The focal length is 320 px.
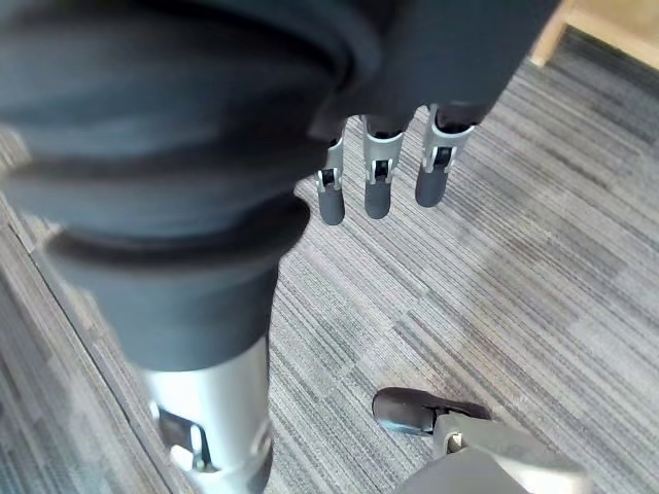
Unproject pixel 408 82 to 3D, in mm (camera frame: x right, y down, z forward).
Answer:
(23, -44, 79)

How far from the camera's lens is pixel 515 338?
54.9cm

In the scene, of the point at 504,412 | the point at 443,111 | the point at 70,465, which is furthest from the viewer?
the point at 70,465

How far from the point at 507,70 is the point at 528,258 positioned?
581 mm

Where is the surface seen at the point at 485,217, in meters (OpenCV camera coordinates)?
(0.312, -0.082, 0.594)

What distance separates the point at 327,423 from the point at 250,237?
61.1cm

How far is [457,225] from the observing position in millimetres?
603

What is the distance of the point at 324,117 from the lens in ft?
0.240

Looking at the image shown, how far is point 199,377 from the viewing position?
9.0 centimetres

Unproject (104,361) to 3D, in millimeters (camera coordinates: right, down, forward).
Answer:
(-469, 222, 731)

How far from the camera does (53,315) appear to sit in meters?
0.790

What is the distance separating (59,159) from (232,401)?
0.077 meters

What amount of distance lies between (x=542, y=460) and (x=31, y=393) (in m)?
0.999

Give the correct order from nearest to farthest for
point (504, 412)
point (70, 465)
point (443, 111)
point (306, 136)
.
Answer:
point (306, 136)
point (443, 111)
point (504, 412)
point (70, 465)

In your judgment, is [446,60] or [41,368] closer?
[446,60]

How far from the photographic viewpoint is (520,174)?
59.3 centimetres

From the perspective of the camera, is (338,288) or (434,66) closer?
(434,66)

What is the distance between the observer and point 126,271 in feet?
0.206

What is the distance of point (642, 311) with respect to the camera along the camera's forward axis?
0.516m

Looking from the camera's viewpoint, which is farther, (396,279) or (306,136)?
(396,279)

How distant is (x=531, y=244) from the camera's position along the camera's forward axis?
568 mm

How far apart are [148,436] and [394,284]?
0.589m

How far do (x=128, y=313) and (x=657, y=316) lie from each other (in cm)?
73.6
